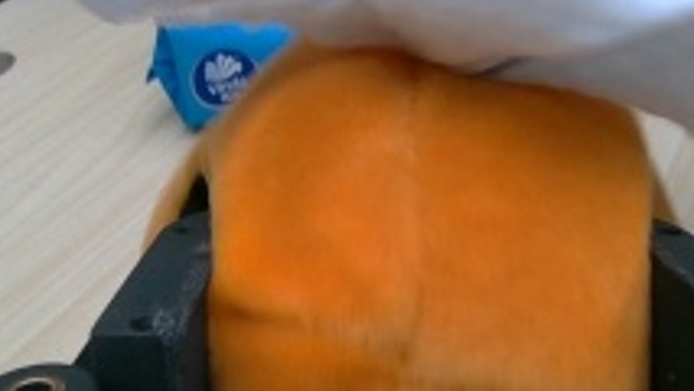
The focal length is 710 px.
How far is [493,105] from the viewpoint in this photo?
0.281 feet

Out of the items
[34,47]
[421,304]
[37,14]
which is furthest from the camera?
[37,14]

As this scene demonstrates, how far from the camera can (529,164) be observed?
8.4 centimetres

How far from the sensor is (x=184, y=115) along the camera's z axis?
0.355 meters

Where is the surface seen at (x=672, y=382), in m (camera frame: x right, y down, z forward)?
(0.038, 0.022, 0.080)

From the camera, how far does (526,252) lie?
3.16 inches

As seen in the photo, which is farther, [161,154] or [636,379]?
[161,154]

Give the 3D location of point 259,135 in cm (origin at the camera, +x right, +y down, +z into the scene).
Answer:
(-1.1, -0.8, 8.9)

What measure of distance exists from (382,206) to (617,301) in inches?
1.16

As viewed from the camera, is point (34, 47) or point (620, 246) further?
point (34, 47)

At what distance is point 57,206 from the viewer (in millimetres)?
327

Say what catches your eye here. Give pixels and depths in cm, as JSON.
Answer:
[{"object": "ball", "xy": [421, 311], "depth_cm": 7.6}]

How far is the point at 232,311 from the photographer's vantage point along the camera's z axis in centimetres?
8.0

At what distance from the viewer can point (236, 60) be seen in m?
0.326

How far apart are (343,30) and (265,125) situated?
20 millimetres

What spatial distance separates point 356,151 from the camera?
84mm

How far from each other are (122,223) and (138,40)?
0.190m
